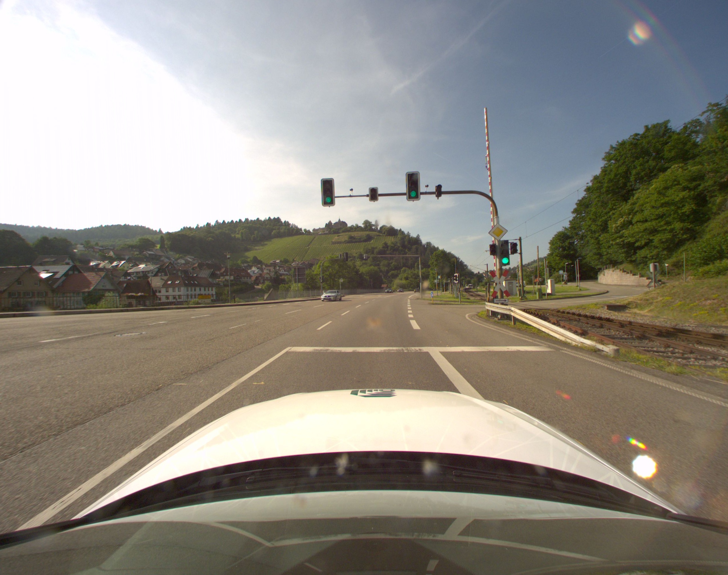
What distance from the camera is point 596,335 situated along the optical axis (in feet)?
28.0

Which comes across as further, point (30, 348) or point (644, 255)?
point (644, 255)

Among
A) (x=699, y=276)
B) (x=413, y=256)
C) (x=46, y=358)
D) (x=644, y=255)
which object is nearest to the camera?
(x=46, y=358)

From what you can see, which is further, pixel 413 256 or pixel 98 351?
pixel 413 256

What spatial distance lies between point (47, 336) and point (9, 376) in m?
5.66

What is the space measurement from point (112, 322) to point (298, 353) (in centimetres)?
1155

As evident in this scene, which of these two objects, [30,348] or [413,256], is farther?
[413,256]

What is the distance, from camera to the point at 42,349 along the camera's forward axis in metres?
6.79

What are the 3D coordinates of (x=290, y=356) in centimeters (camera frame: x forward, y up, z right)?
(609, -155, -176)

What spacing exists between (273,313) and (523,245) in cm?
2980

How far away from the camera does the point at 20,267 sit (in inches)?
2340

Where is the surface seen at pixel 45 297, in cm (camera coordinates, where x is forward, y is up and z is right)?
(6210, -256, -7377)

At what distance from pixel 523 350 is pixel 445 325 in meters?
4.79

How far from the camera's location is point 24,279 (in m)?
58.7

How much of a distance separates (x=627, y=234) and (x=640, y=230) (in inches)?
82.3

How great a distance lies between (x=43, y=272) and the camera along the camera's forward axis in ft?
240

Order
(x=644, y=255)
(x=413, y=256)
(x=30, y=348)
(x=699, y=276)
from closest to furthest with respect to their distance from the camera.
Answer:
1. (x=30, y=348)
2. (x=699, y=276)
3. (x=413, y=256)
4. (x=644, y=255)

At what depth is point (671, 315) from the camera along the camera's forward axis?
1432 cm

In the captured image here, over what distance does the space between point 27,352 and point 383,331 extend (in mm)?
9226

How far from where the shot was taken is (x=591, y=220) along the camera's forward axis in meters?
60.7

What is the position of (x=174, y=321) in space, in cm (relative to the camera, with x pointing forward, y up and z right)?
(1258, -161, -899)

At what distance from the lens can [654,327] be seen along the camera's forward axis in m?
11.2

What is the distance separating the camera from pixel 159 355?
6153 mm
